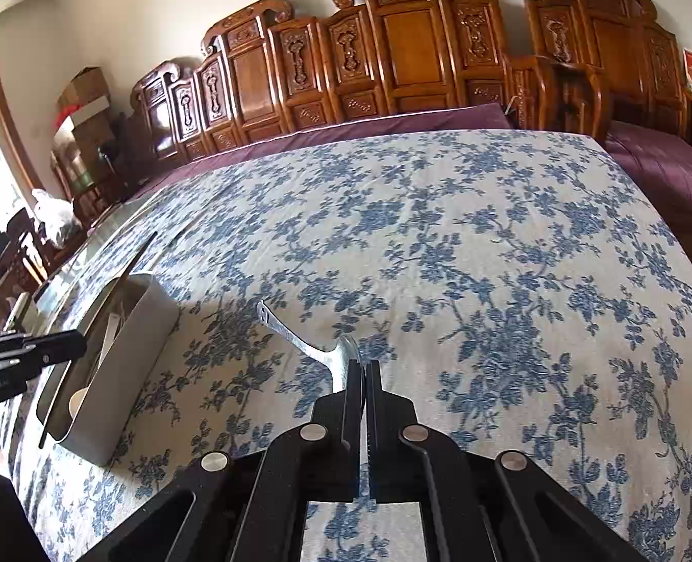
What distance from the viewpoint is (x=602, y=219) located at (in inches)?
9.81

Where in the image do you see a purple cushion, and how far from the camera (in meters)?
[365, 124], 1.014 meters

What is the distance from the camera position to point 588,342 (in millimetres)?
169

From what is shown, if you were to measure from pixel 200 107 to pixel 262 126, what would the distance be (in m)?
0.42

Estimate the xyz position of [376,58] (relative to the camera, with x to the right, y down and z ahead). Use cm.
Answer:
(10.2, -84.0, 96.7)

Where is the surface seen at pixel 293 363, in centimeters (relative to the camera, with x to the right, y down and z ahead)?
(-4.0, 6.2, 23.0)

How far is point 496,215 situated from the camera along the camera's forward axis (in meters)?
0.29

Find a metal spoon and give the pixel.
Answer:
(309, 344)

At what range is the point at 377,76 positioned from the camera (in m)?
1.00

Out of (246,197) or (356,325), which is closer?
(356,325)

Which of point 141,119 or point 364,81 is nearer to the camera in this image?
point 364,81

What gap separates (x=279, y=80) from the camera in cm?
112.6

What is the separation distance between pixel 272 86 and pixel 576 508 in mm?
1475

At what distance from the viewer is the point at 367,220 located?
0.34 meters

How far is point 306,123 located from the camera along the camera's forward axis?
1.20 meters

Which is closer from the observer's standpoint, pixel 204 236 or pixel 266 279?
pixel 266 279

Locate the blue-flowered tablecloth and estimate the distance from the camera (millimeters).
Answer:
(466,254), 266 millimeters

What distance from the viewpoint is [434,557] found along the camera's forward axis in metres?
0.04

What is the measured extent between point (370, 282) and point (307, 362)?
89 millimetres

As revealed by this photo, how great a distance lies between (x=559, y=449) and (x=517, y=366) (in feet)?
0.21
